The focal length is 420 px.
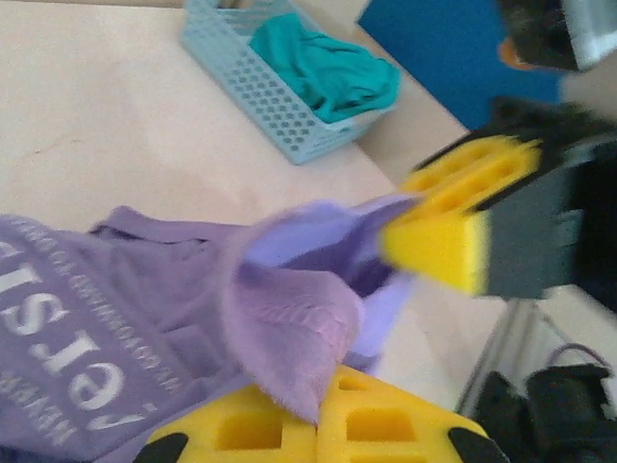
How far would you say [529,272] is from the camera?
0.153 meters

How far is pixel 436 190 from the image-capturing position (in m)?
0.161

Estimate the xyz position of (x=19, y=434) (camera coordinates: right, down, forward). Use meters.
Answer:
(-0.158, 0.111, 0.227)

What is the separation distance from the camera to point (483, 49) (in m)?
0.586

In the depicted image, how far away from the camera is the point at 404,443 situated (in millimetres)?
61

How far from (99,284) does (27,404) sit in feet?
0.266

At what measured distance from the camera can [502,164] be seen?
154 mm

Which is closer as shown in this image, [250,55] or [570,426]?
[570,426]

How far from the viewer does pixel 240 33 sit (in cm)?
69.5

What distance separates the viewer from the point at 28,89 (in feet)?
1.421

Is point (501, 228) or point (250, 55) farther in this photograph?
point (250, 55)

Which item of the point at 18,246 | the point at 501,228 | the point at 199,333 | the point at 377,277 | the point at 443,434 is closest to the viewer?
the point at 443,434

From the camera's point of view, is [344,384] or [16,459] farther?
[16,459]

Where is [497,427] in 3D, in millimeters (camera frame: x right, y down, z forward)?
(195, 202, 425)

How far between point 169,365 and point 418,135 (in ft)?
1.781

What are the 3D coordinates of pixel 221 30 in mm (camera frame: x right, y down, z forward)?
(-117, -270, 558)

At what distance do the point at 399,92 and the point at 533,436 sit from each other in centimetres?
51.2

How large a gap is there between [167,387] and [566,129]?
27.5cm

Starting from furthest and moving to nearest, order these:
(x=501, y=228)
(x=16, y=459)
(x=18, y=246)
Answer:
1. (x=18, y=246)
2. (x=16, y=459)
3. (x=501, y=228)

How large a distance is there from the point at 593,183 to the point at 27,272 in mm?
311

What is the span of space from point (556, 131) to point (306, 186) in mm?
426

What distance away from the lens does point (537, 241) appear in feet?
0.484

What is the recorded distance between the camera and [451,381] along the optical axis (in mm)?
488
